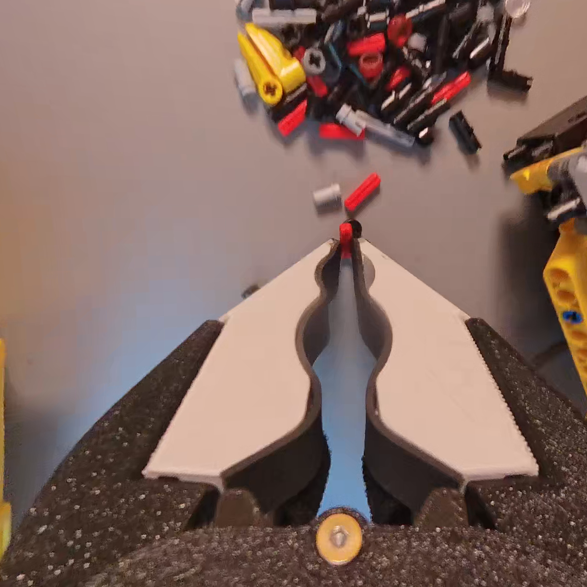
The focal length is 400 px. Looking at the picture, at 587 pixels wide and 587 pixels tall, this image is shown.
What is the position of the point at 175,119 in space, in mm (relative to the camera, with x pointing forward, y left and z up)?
(141, 38, 60)

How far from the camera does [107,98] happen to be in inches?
5.48

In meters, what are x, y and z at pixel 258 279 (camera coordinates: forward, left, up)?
(0.159, 0.011, 0.006)

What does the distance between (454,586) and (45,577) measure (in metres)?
0.05

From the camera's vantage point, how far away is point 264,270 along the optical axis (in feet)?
0.52

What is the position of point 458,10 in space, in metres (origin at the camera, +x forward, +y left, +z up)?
(0.119, -0.054, 0.091)

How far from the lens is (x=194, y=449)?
71mm

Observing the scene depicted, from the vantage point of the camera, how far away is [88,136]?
0.14m

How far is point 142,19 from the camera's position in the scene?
13.2 centimetres

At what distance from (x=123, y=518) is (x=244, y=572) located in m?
0.02

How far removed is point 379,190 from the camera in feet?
0.49

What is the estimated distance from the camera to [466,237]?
154mm

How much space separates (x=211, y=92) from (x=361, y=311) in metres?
0.09

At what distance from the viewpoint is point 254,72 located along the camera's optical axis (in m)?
0.13

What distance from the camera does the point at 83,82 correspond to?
0.14m
